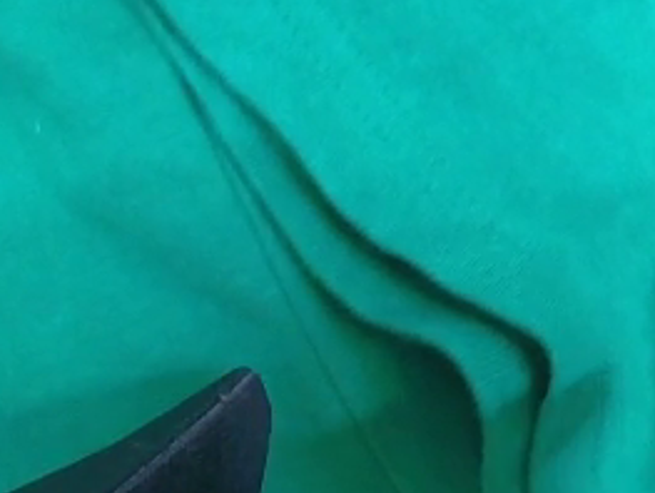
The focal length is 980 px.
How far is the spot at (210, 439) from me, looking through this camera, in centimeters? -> 12.5 cm
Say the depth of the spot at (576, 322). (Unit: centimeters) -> 16.7 cm
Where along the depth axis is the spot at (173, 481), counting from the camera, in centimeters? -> 11.3 cm
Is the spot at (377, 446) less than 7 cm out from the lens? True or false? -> false
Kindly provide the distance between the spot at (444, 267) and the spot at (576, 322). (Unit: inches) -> 1.0 in
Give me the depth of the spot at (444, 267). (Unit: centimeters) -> 16.3 cm
